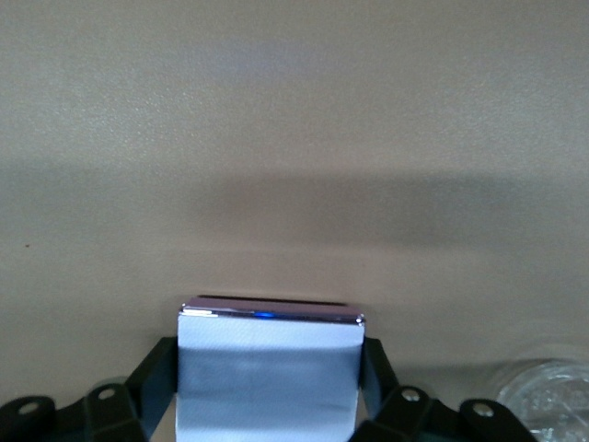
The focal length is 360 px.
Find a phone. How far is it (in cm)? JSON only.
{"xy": [269, 367], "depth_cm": 14.1}
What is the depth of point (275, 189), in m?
0.145
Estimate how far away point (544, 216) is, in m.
0.150
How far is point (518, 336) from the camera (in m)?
0.159
